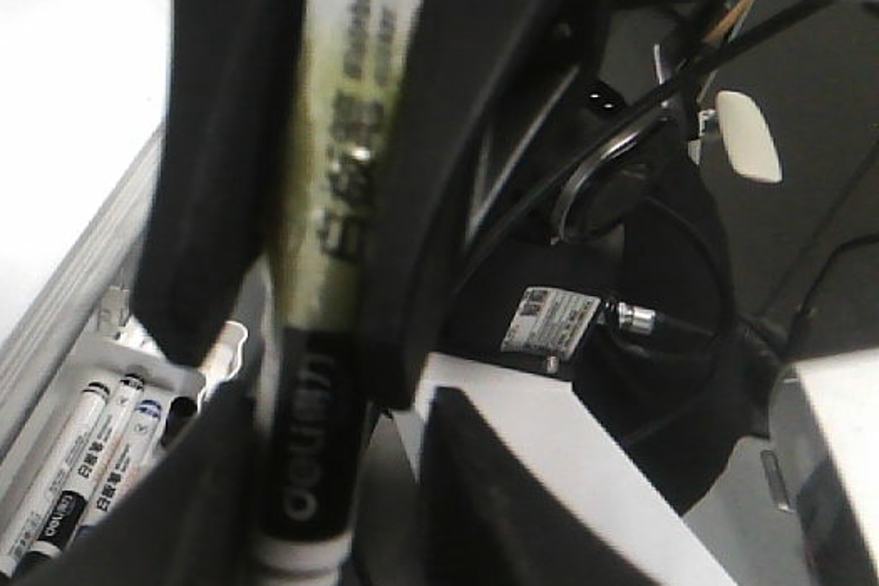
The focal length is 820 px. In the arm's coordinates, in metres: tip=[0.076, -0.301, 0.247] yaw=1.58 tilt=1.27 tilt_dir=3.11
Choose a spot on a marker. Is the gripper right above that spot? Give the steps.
Marker: at (344, 146)
Going straight down, the gripper lands at: (341, 445)
Gap right in the picture ~ -0.007 m
Gap up in the picture ~ 0.006 m
Picture right, in the arm's axes = (cos(yaw), sin(yaw)) = (cos(1.58), sin(1.58)) = (-0.009, 1.000)
Picture up, in the arm's axes = (-sin(yaw), cos(yaw)) = (-1.000, -0.009)
Move = gap right * picture right + gap up * picture up = -0.007 * (-0.009, 1.000) + 0.006 * (-1.000, -0.009) = (-0.006, -0.007) m
Target = tip + move = (0.076, -0.301) + (-0.006, -0.007) = (0.070, -0.308) m
Distance to move = sqrt((-0.006)**2 + (-0.007)**2) = 0.009 m
Lined up (within 0.02 m)? 0.009 < 0.02, so yes
